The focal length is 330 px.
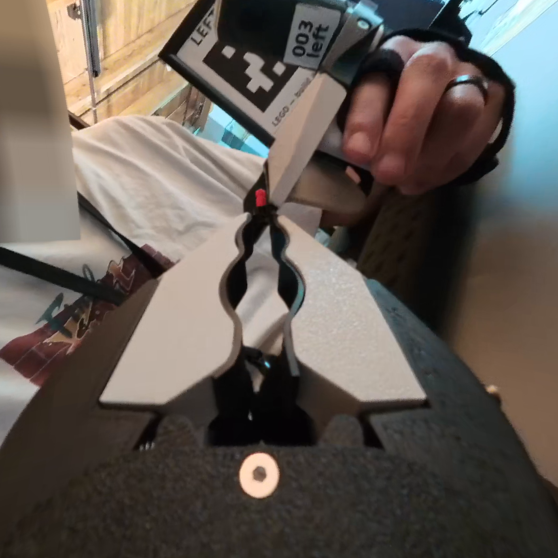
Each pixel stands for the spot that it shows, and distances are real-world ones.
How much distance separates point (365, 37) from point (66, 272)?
28.6 cm

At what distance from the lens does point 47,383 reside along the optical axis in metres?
0.07

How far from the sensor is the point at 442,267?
7.98 inches

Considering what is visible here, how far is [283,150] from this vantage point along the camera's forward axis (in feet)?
0.45

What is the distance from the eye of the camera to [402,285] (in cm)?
21.1

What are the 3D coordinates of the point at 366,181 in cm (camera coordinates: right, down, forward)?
(5.1, -5.9, 19.1)

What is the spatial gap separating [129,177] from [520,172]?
0.36 m

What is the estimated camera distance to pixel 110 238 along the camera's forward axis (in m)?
0.32

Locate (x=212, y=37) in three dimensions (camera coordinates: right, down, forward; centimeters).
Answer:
(-12.7, -46.0, 57.2)

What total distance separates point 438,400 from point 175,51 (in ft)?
2.36

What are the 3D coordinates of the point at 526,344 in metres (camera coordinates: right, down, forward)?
(0.103, 0.026, 0.145)

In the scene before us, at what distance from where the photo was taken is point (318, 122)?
13.6cm

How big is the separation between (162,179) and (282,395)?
275 mm

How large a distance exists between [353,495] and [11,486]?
0.05 metres

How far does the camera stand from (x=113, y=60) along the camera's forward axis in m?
3.82

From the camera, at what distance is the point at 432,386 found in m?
0.07

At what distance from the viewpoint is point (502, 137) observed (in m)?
0.20
